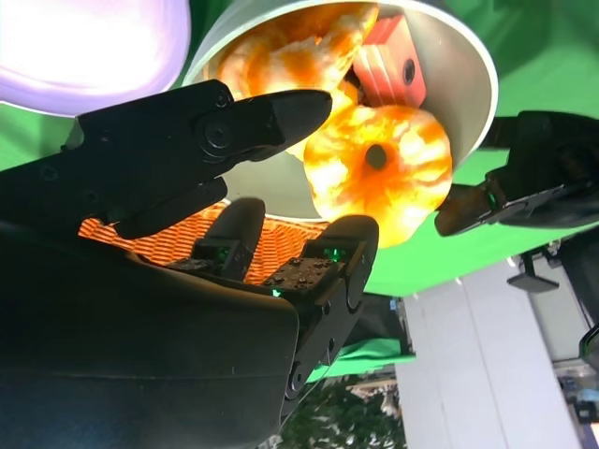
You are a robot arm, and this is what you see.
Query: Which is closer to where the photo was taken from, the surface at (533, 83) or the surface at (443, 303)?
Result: the surface at (533, 83)
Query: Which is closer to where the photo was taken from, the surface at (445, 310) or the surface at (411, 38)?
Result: the surface at (411, 38)
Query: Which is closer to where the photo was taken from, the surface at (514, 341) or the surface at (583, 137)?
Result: the surface at (583, 137)
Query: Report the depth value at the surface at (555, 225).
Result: 10.1 inches
